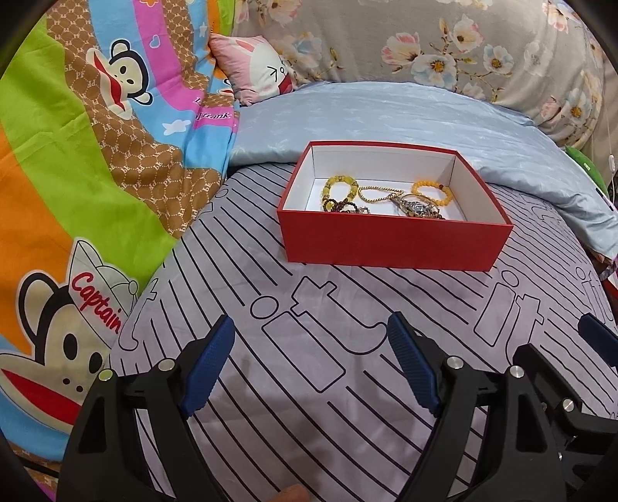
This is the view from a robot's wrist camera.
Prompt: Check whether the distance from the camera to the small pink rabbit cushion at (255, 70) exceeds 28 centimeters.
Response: Yes

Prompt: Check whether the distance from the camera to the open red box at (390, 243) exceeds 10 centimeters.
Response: Yes

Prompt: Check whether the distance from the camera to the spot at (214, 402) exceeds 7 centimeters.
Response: Yes

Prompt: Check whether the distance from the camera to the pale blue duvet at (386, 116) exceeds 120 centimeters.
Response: No

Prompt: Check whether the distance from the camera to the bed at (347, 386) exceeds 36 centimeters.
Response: No

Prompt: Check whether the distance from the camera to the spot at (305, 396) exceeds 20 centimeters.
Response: No

